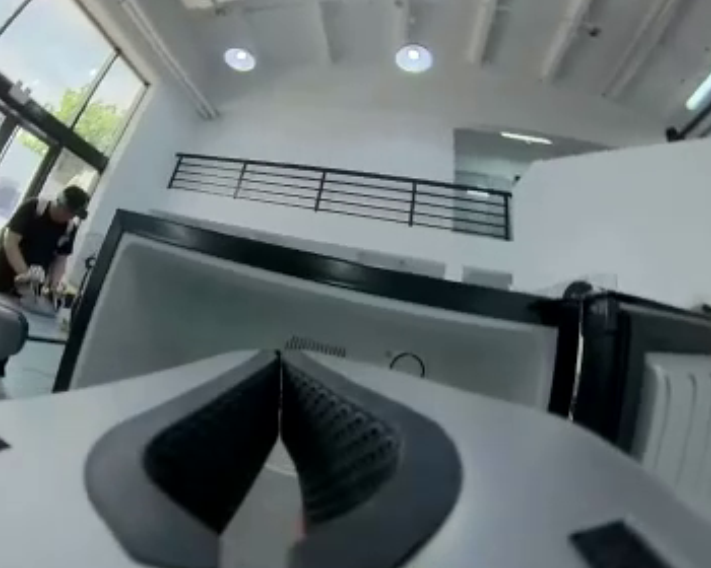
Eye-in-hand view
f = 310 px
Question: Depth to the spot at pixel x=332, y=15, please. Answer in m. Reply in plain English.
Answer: That's 3.72 meters.

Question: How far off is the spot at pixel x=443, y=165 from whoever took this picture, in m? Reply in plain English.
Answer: Somewhere near 4.59 meters.

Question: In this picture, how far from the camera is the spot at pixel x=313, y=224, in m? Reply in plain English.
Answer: Approximately 4.48 meters.

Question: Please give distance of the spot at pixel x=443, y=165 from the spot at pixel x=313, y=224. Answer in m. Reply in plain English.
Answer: Estimated: 2.24 meters.

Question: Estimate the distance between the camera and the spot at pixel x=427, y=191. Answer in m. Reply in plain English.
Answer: Approximately 4.51 meters.

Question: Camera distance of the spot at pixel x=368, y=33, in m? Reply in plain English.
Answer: Approximately 4.07 meters.

